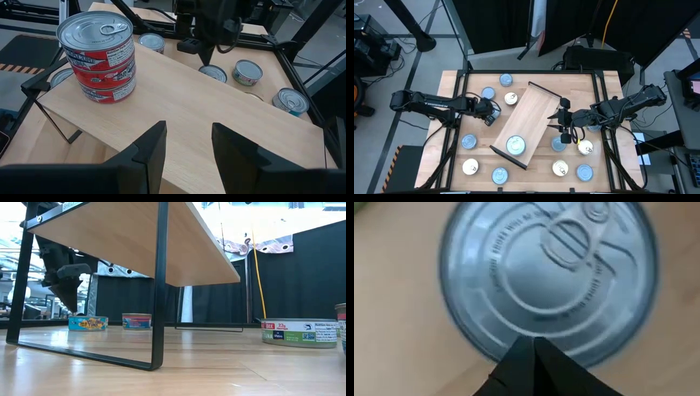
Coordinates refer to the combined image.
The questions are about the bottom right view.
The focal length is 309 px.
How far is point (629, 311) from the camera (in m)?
0.12
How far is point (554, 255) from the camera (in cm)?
12.2
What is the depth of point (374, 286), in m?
0.15
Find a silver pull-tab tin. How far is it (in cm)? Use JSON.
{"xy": [549, 260], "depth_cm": 12.2}
